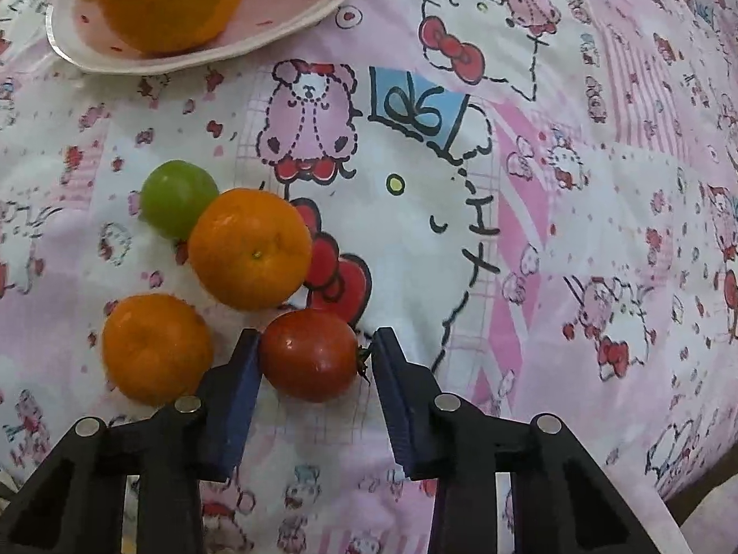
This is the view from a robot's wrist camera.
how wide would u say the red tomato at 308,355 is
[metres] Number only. 0.033
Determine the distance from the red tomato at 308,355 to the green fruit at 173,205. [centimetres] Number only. 7.4
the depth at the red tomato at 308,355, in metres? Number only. 0.106
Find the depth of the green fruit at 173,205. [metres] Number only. 0.125
